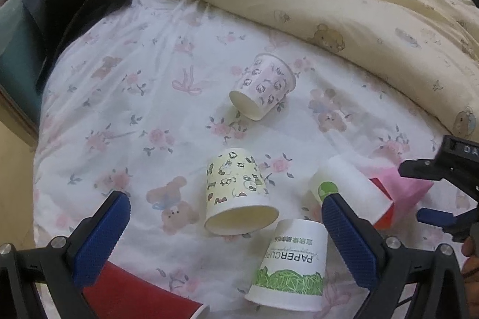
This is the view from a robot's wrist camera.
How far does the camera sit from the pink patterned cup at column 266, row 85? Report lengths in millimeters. 267mm
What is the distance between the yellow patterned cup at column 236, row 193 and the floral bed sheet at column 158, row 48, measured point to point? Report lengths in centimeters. 31.2cm
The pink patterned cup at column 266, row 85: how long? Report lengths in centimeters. 8.7cm
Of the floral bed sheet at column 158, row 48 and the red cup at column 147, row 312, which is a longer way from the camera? the floral bed sheet
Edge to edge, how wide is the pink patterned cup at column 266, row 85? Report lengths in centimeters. 6.0cm
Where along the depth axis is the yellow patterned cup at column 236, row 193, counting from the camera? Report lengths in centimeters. 18.3cm
